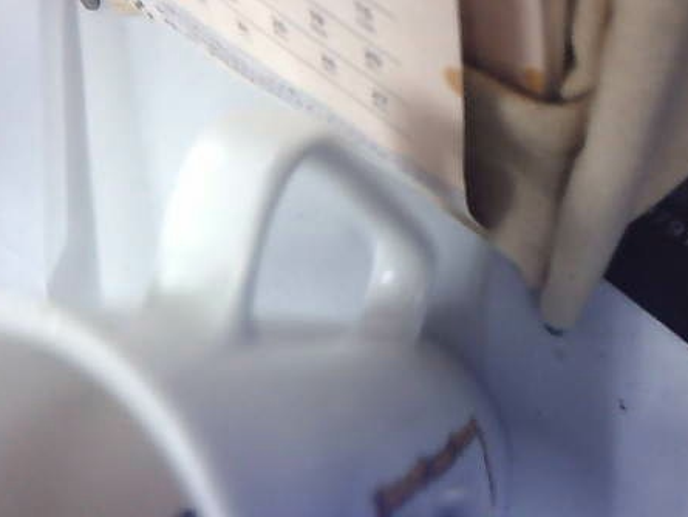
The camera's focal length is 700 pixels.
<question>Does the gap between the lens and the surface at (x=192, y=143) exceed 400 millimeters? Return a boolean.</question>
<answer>false</answer>
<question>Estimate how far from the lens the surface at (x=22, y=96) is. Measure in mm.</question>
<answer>I'd say 251 millimeters.</answer>
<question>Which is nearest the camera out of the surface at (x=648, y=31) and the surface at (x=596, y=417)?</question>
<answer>That would be the surface at (x=648, y=31).</answer>
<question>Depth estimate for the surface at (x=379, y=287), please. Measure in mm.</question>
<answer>It's roughly 183 millimeters from the lens.</answer>
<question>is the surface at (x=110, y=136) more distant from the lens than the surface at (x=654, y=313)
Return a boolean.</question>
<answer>true</answer>
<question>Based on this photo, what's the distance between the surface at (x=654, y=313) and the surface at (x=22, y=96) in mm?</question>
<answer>Approximately 216 millimeters.</answer>
